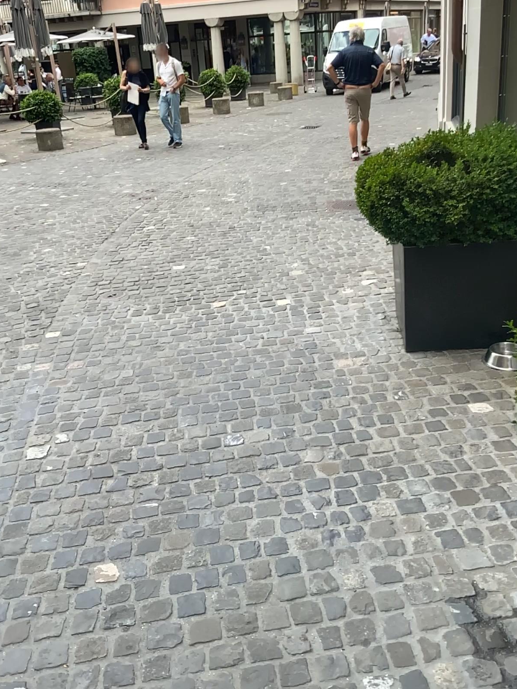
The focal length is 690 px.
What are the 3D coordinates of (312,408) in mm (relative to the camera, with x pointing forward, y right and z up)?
(3251, 254, -299)

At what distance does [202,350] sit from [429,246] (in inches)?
55.6

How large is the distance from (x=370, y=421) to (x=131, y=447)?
1.07 metres

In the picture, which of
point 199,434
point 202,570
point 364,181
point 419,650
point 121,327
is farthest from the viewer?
point 121,327

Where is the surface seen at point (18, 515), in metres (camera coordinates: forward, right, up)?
(2.72, -0.93, -0.66)

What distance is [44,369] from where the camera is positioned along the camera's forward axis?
402cm

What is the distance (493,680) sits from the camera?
1.81m

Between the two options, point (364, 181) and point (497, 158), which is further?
point (364, 181)

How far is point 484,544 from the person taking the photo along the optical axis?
2279 mm

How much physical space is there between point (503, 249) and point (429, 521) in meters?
1.65

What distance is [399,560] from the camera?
226 centimetres

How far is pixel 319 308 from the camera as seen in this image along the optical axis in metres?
4.44

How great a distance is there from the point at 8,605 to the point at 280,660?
92 cm

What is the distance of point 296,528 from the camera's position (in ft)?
8.11

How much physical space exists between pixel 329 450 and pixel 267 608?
0.90 metres

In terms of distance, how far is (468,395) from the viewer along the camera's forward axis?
3211 mm

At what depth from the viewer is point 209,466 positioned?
9.48 feet

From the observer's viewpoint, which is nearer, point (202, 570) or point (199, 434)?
point (202, 570)

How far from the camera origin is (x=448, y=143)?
351 cm

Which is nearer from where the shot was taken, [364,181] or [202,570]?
[202,570]

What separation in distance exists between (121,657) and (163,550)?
0.45m

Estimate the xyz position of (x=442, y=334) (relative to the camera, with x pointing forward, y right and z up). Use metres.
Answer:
(3.66, 0.98, 0.06)

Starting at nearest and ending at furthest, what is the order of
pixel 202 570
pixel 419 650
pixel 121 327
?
pixel 419 650, pixel 202 570, pixel 121 327
